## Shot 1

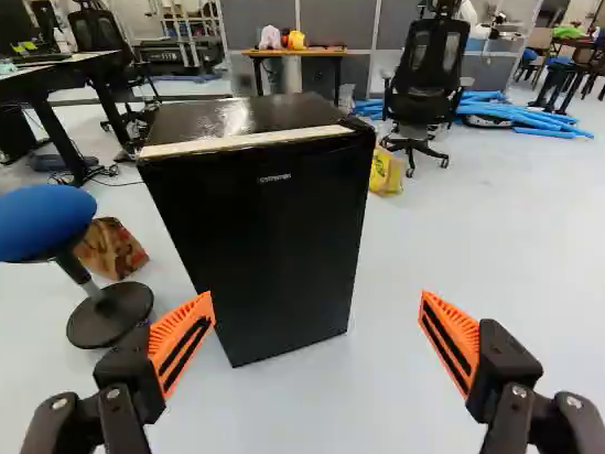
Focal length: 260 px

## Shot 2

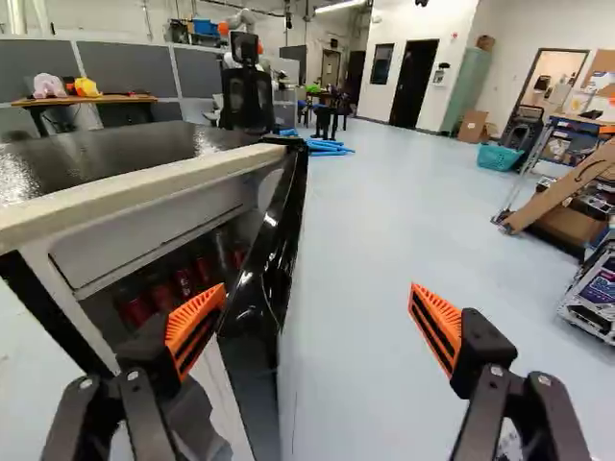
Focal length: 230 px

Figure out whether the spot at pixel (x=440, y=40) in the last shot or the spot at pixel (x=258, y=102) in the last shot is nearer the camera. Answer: spot at pixel (x=258, y=102) in the last shot
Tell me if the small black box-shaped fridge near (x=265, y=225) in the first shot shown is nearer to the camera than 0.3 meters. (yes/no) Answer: no
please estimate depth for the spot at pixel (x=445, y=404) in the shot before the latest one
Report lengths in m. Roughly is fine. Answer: 0.78
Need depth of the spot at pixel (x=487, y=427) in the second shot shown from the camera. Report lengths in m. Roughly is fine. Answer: 0.08
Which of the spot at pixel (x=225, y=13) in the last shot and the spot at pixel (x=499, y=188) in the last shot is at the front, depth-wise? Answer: spot at pixel (x=499, y=188) in the last shot
